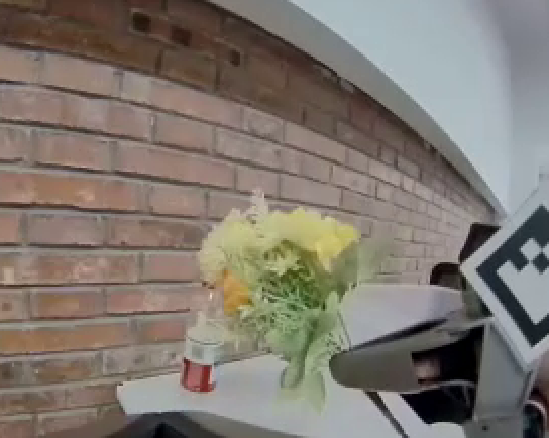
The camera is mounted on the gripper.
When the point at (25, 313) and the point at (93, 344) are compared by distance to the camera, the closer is the point at (25, 313).
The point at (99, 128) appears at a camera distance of 0.39m.
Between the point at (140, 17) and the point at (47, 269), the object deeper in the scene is the point at (140, 17).
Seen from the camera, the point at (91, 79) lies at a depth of 0.37m.
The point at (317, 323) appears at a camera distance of 0.24m.
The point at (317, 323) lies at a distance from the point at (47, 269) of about 0.36m.
